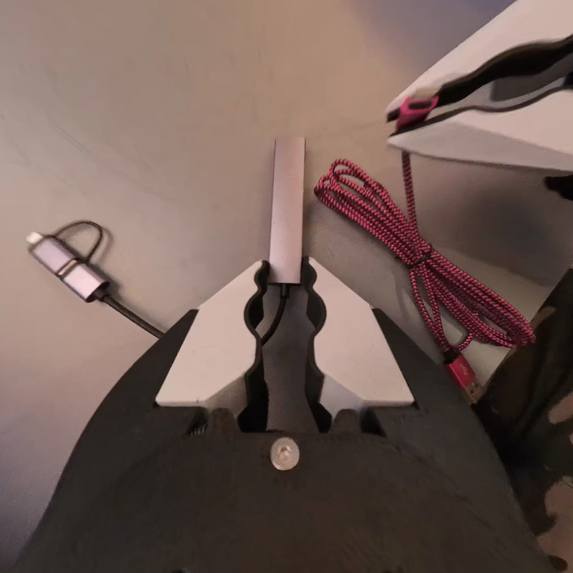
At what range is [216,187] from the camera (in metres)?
0.17

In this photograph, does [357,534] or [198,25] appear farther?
[198,25]

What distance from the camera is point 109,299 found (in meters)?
0.15

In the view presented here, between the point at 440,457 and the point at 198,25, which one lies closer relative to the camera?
the point at 440,457

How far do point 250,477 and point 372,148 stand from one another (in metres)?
0.21

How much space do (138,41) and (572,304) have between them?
1.458 ft

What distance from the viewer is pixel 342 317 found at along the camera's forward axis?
0.09 metres

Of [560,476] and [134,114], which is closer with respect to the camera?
[134,114]

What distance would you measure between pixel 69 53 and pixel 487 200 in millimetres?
324

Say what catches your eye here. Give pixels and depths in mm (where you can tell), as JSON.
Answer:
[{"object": "slim grey hub", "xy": [286, 201], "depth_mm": 156}, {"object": "pink braided cable", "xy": [418, 248]}, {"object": "plug", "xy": [415, 108], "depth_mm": 92}]

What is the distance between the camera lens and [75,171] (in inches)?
6.33

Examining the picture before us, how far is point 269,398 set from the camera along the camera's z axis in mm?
151

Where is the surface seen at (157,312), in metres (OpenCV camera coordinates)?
(-0.082, 0.017, 0.153)

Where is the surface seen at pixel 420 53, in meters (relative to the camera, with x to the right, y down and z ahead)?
(0.108, -0.189, 0.195)

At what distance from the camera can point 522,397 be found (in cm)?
23.6

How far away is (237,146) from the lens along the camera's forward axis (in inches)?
6.79

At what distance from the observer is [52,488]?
0.14 metres

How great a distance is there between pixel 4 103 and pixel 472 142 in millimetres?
280
